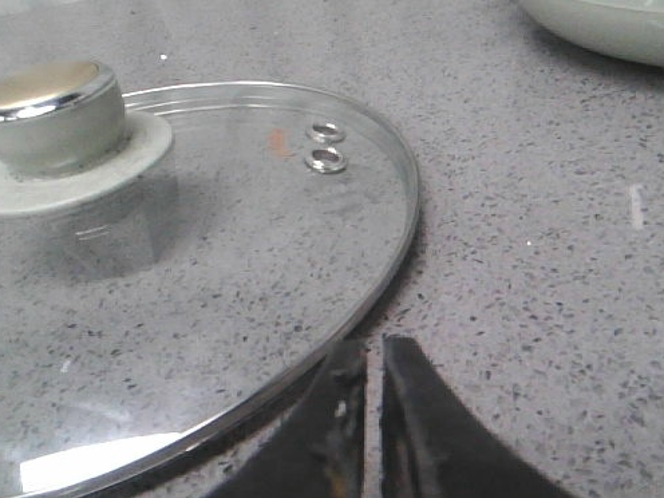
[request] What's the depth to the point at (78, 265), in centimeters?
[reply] About 25.3 centimeters
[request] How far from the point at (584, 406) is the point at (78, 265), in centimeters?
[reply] About 18.4 centimeters
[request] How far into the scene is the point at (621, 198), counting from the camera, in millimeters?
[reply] About 224 millimeters
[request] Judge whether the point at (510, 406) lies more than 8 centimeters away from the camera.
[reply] Yep
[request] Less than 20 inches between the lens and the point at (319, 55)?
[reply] Yep
